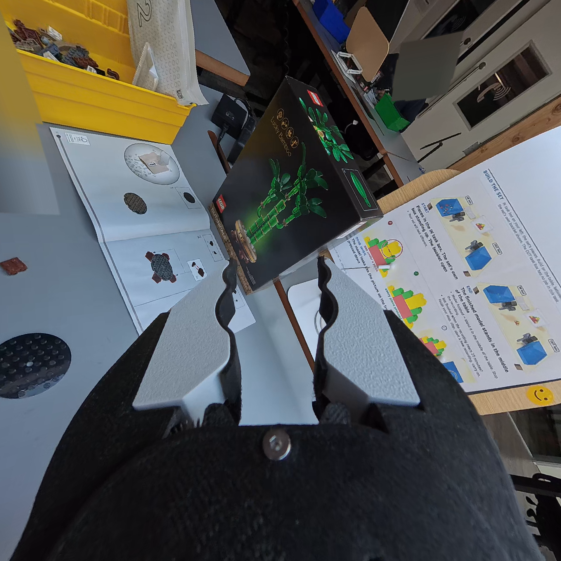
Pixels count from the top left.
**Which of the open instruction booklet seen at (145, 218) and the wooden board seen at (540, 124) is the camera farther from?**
The wooden board

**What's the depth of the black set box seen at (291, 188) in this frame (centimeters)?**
Roughly 30.5 cm

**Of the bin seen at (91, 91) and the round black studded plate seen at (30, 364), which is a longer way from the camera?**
The bin

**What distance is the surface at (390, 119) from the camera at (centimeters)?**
Roughly 168.8 cm

